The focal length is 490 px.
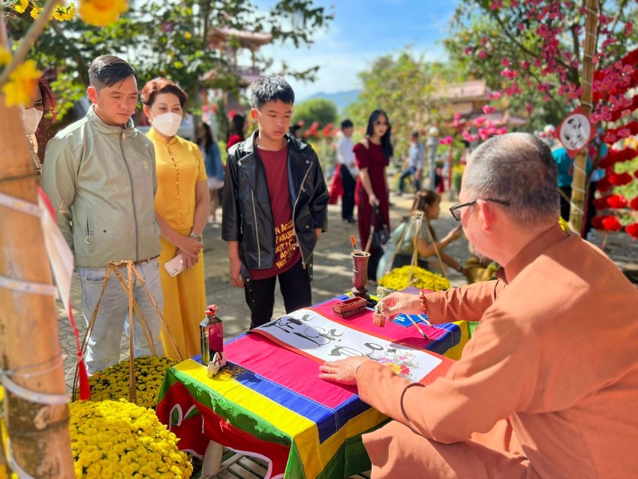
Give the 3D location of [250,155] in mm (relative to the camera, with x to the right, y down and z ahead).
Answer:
(-424, -521, 3051)

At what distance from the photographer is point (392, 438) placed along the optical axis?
65.2 inches

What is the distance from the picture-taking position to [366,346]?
2307mm

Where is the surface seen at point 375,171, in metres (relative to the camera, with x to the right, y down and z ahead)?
(0.62, -0.74, 5.42)

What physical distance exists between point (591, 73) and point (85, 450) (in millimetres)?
5187

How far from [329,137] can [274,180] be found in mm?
17863

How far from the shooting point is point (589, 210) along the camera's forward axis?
786 centimetres

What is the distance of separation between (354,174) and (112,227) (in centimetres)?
750

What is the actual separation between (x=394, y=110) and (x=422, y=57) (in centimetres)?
224

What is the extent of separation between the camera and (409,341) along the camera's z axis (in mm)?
2408

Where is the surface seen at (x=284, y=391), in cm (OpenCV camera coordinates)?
(-13, 59, 192)

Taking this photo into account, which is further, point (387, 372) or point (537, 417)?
point (387, 372)

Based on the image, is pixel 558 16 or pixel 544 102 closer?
pixel 558 16

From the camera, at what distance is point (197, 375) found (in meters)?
2.04

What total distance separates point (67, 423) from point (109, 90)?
1.79 meters

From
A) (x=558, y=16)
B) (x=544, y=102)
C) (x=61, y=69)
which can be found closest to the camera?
(x=558, y=16)

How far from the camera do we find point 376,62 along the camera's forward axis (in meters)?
26.7

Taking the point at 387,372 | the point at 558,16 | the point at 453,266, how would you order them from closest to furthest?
the point at 387,372, the point at 453,266, the point at 558,16

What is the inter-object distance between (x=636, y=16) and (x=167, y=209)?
1185 cm

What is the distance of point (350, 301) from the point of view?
9.15 ft

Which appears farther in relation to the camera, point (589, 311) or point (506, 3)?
point (506, 3)

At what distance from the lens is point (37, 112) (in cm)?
254

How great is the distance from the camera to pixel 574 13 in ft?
20.2
